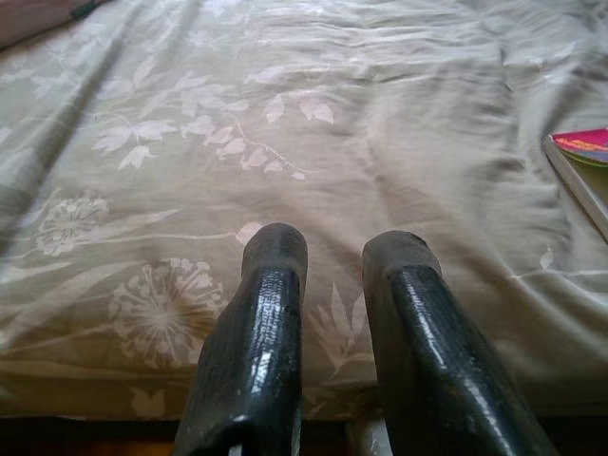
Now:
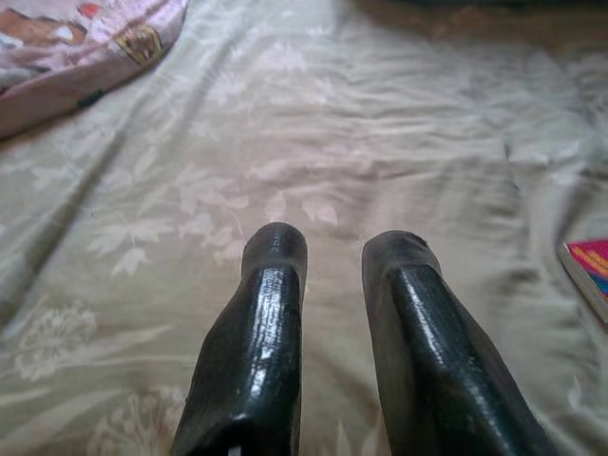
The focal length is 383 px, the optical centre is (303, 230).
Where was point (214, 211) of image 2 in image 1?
[214, 113]
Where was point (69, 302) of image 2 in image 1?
[81, 192]
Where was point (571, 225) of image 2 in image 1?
[558, 121]
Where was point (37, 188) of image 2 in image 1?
[39, 94]
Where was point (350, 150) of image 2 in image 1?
[346, 57]
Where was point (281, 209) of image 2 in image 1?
[280, 110]
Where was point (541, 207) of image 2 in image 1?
[530, 105]
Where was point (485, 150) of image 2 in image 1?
[481, 54]
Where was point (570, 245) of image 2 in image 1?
[555, 136]
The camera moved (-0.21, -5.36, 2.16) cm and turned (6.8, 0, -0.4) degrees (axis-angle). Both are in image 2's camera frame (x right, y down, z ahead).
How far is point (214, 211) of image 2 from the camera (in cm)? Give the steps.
Same point in image 1: (214, 113)
Lens distortion: small
Corrected for the turn = (214, 113) rotated by (-6.8, 0, 0.4) degrees = (217, 161)
Parallax in y = 161 − 211 = -50 px
Pixels from centre = 161 − 230 = -69 px
Depth = (focal length × move down − pixels from centre × move ahead) / parallax = (383 × (-5.36) − (-69) × 2.16) / (-50) = (-2052.88 − (-149.04)) / (-50) = -1903.84 / (-50) = 38.1 cm
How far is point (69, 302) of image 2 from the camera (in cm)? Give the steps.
Same point in image 1: (81, 192)
Lens distortion: small
Corrected for the turn = (81, 192) rotated by (-6.8, 0, 0.4) degrees = (82, 236)
Parallax in y = 236 − 302 = -66 px
Pixels from centre = 236 − 230 = 6 px
Depth = (focal length × move down − pixels from centre × move ahead) / parallax = (383 × (-5.36) − 6 × 2.16) / (-66) = (-2052.88 − 12.96) / (-66) = -2065.84 / (-66) = 31.3 cm
